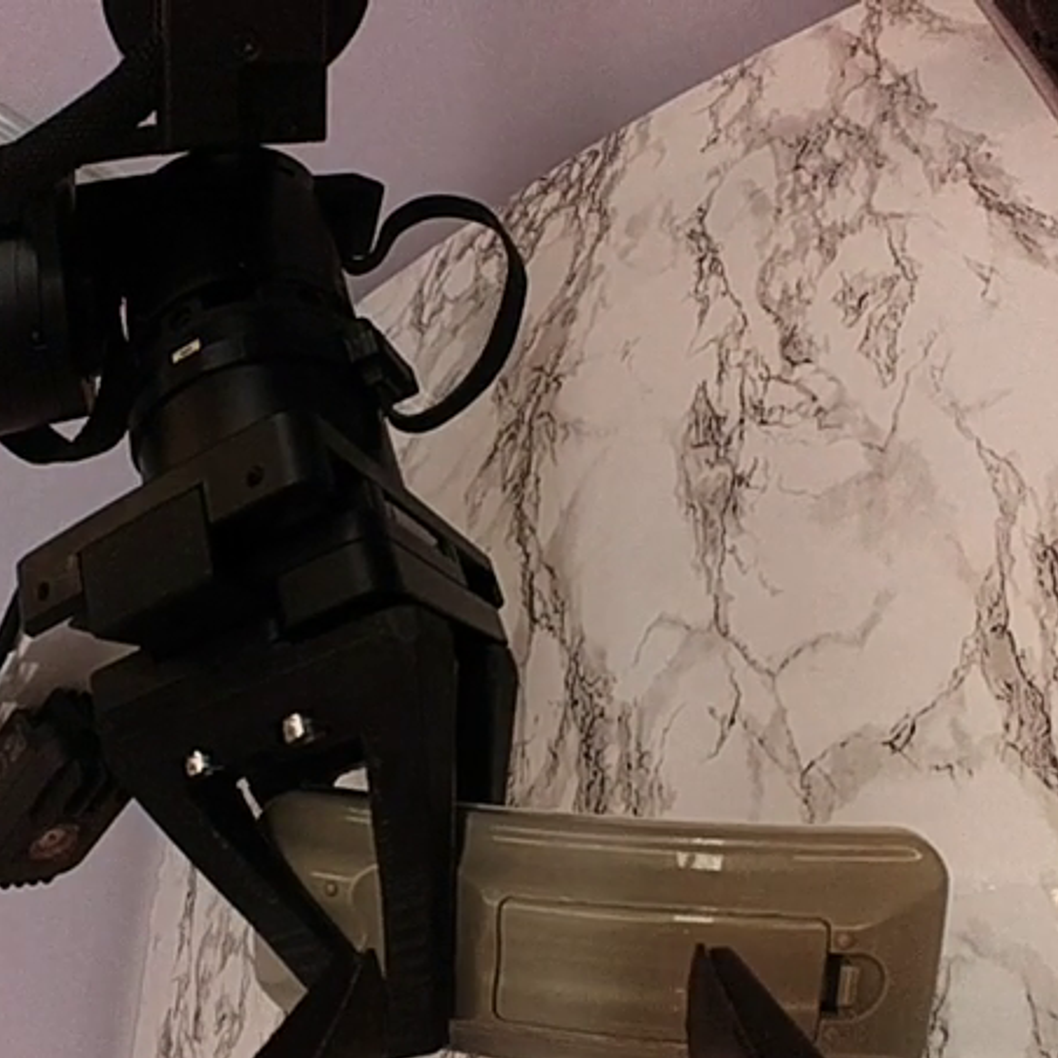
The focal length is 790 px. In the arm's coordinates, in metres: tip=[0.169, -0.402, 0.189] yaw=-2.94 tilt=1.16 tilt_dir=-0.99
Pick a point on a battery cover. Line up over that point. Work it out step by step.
Battery cover: pixel (663, 935)
Where the gripper would land: (677, 995)
Offset right in the image ≈ 0.000 m
Offset up in the image ≈ 0.010 m
Image right, in the arm's axes = (cos(yaw), sin(yaw)) = (cos(-2.94), sin(-2.94)) = (-0.980, -0.200)
Image up, in the arm's axes = (-sin(yaw), cos(yaw)) = (0.200, -0.980)
Move = offset right × image right + offset up × image up = 0.000 × (-0.980, -0.200) + 0.010 × (0.200, -0.980) = (0.002, -0.010) m
Target = tip + move = (0.169, -0.402) + (0.002, -0.010) = (0.171, -0.412) m
Length of the move = √(0.002² + (-0.010)²) = 0.010 m
Already lined up (within 0.02 m)? 0.010 < 0.02, so yes
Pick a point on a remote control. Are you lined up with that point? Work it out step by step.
Remote control: pixel (892, 885)
Where the gripper would land: (677, 995)
Offset right in the image ≈ 0.034 m
Offset up in the image ≈ 0.013 m
Image right, in the arm's axes = (cos(yaw), sin(yaw)) = (cos(-2.94), sin(-2.94)) = (-0.980, -0.200)
Image up, in the arm's axes = (-sin(yaw), cos(yaw)) = (0.200, -0.980)
Move = offset right × image right + offset up × image up = 0.034 × (-0.980, -0.200) + 0.013 × (0.200, -0.980) = (-0.031, -0.020) m
Target = tip + move = (0.169, -0.402) + (-0.031, -0.020) = (0.138, -0.422) m
Length of the move = √((-0.031)² + (-0.020)²) = 0.037 m
Lined up (within 0.02 m)? 0.037 ≥ 0.02, so no
